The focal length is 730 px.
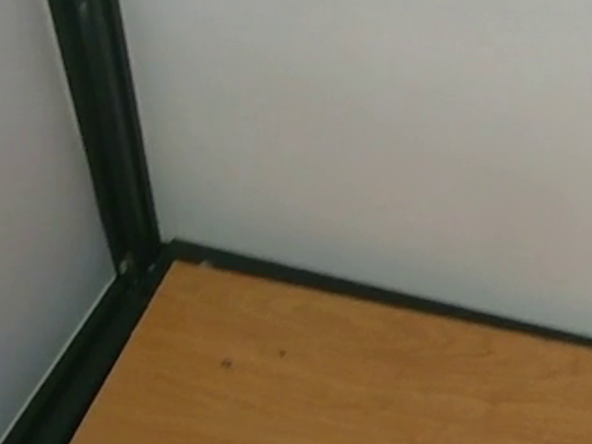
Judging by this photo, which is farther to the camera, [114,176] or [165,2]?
[114,176]

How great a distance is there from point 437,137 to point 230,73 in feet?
0.443

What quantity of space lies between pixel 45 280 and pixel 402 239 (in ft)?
0.789

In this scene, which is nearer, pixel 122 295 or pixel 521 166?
pixel 521 166

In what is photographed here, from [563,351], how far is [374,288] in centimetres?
14.6

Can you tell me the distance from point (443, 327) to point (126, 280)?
0.810ft

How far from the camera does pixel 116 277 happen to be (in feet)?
1.948

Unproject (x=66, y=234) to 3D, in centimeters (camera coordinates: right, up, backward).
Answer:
(-15.3, -0.9, -51.9)

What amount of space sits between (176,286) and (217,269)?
0.032 meters

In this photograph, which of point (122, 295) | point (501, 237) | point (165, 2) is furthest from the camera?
point (122, 295)

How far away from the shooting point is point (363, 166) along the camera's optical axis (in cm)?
48.2

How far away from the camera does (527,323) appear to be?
0.523 meters

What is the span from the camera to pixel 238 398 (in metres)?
0.461

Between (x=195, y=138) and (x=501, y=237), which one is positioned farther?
(x=195, y=138)

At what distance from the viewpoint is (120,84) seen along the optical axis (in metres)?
0.484

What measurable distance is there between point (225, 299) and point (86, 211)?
4.54 inches

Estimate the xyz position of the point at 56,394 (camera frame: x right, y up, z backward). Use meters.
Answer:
(-0.158, -0.116, -0.509)

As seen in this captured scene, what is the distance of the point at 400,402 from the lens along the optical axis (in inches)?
18.03

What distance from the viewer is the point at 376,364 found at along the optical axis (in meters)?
0.479

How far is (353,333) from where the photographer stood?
49.8cm

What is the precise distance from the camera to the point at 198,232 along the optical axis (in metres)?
0.579

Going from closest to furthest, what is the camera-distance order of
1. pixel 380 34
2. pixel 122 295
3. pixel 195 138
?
pixel 380 34 < pixel 195 138 < pixel 122 295

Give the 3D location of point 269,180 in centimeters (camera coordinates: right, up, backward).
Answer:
(-1.7, 2.9, -51.7)
